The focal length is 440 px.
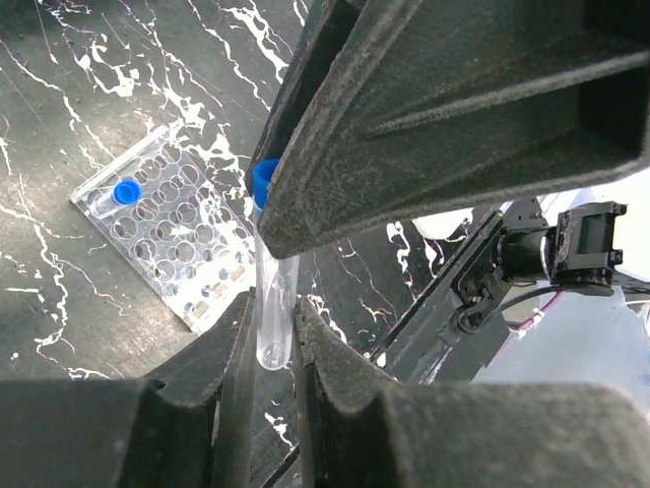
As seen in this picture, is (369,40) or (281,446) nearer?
(369,40)

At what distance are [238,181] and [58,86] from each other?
5.66 inches

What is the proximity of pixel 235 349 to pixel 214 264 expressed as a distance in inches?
10.06

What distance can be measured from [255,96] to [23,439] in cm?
37.1

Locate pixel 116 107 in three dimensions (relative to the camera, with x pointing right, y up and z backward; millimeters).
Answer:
(-149, 98, -300)

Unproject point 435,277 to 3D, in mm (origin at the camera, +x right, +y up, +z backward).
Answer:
(118, -36, -492)

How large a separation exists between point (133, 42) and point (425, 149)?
0.300m

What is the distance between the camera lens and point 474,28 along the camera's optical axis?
80mm

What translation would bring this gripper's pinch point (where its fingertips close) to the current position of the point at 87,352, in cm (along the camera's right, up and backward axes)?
(-14.3, -5.4, -13.2)

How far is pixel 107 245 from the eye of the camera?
0.958 feet

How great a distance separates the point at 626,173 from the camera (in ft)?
0.296

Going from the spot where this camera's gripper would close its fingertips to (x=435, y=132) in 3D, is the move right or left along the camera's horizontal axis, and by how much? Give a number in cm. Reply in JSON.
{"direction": "right", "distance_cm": 3.9}

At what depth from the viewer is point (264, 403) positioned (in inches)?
14.13

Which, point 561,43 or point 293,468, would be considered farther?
point 293,468

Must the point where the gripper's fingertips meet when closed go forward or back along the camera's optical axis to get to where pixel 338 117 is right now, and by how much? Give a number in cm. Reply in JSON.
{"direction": "back", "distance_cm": 6.4}

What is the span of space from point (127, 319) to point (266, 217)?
9.60 inches

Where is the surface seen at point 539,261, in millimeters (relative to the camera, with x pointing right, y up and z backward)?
(234, -20, -506)

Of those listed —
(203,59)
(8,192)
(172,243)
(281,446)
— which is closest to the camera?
(8,192)

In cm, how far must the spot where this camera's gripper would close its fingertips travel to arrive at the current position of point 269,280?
2.1

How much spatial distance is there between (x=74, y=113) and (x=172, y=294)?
14.3 cm

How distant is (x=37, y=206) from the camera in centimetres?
26.7

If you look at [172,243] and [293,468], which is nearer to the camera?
[172,243]

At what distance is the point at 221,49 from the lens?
353mm

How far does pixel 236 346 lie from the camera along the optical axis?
9.4 cm

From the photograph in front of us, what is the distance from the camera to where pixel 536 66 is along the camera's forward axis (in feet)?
0.271

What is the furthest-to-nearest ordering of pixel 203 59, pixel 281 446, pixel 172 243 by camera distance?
pixel 281 446 > pixel 203 59 > pixel 172 243

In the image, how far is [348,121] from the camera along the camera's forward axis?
8.5 cm
